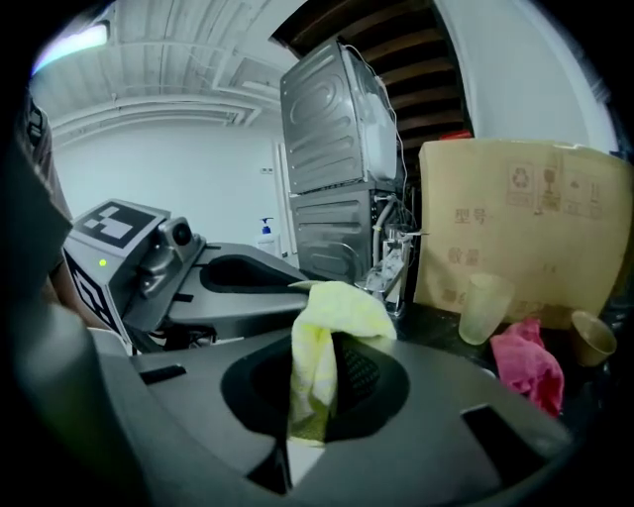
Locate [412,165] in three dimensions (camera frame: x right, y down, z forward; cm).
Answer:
(112.7, -103.4, 147.9)

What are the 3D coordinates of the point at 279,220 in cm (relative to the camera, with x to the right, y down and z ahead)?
(-62.8, -50.7, 234.1)

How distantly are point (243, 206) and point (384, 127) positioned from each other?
1960 millimetres

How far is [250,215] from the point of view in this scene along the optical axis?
201.4 cm

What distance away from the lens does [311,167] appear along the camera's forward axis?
2.193ft

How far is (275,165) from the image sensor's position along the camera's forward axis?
7.009ft

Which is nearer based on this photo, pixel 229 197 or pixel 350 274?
pixel 350 274

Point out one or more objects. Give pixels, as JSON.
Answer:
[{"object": "frosted plastic cup", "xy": [480, 307]}]

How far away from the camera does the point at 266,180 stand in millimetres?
2099

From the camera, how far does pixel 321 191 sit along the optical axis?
26.50 inches

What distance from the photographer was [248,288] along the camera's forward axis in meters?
0.10

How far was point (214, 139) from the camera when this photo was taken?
146.8 cm

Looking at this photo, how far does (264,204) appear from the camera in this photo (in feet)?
6.99

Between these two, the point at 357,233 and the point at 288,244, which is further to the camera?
the point at 288,244

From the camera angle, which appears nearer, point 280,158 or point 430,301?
point 430,301

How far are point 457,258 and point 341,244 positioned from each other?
0.50 metres

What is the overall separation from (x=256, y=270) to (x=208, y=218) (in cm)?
208.8

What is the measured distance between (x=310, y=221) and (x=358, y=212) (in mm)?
284
